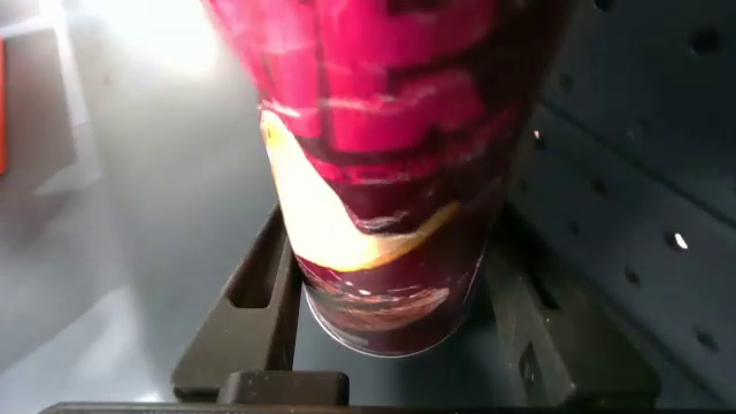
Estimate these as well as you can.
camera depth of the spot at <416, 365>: 142 mm
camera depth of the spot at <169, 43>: 276 mm
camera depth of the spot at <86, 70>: 263 mm
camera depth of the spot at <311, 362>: 145 mm
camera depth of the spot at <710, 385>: 114 mm
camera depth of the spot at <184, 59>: 264 mm
